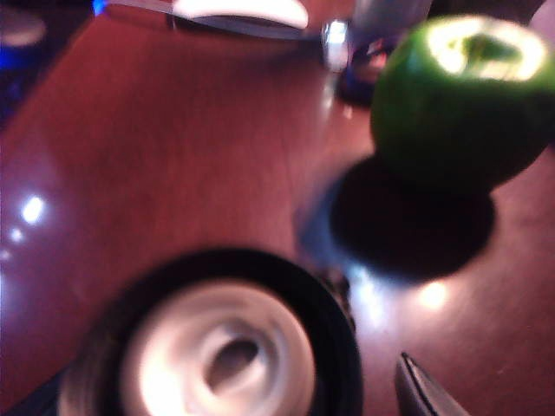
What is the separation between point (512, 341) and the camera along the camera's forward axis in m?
0.143

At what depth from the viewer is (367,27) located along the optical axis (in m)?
0.341

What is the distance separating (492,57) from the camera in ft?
0.545

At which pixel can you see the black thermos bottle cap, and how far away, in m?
(218, 347), 0.091 m

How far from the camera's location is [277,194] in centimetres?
18.7

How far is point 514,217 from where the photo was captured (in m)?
0.192

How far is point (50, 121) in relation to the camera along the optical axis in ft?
0.689

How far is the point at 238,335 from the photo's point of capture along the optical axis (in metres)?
0.093

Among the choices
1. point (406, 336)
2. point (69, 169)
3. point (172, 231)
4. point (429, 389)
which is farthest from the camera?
point (69, 169)

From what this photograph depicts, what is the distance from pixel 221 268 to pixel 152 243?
67 millimetres

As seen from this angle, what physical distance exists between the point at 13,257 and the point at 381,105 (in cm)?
16.1

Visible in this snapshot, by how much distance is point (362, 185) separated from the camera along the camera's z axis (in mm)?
199

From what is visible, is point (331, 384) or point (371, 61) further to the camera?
point (371, 61)

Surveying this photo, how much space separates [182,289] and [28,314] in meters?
0.071

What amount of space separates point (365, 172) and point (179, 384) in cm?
14.9

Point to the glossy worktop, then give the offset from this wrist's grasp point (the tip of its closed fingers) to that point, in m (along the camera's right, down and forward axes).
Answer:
[157, 147], offset (-0.055, -0.068, 0.107)

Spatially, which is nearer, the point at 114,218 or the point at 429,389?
the point at 429,389

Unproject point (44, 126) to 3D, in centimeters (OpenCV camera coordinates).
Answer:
(-12.4, -4.2, 20.6)

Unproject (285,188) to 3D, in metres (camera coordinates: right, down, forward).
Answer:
(0.002, -0.009, 0.191)
